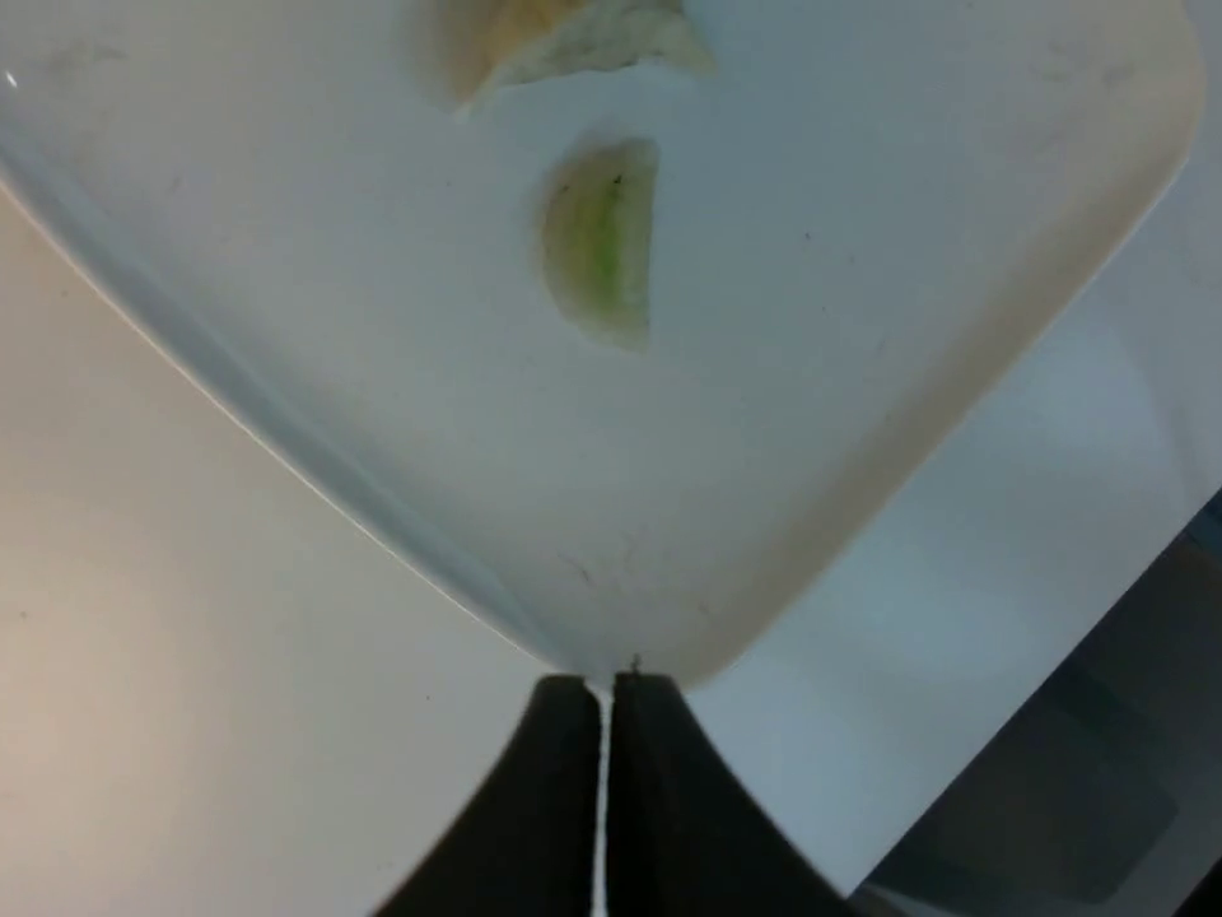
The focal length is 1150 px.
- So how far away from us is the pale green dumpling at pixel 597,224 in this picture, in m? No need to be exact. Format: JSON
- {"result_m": 0.27}
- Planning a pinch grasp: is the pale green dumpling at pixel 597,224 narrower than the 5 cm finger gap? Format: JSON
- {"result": true}
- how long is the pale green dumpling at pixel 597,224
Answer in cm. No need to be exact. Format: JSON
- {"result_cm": 4}
